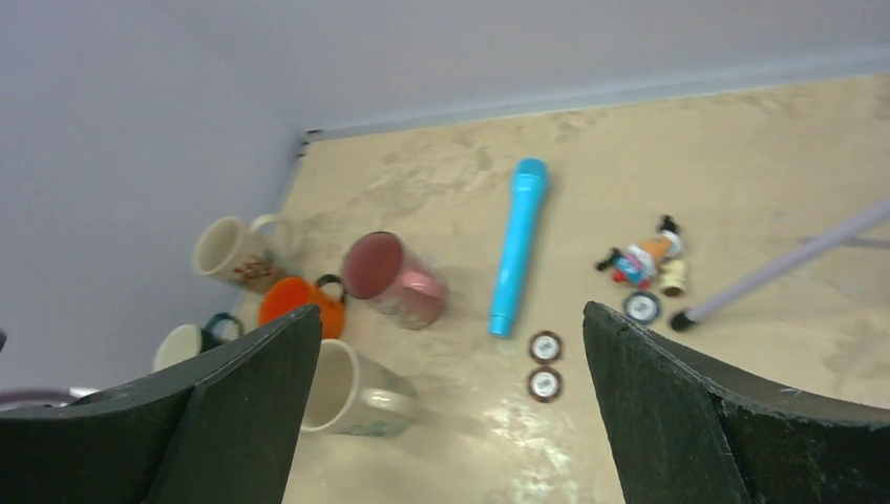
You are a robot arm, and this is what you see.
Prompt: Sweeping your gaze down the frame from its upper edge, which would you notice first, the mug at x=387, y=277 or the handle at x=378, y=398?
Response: The mug

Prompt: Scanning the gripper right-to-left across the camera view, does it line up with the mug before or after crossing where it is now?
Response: After

